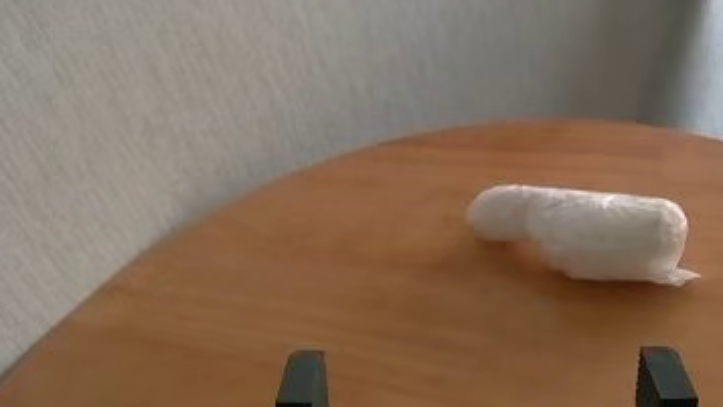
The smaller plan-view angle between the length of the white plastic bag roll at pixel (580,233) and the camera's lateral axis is 27 degrees.
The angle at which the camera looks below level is 39 degrees.
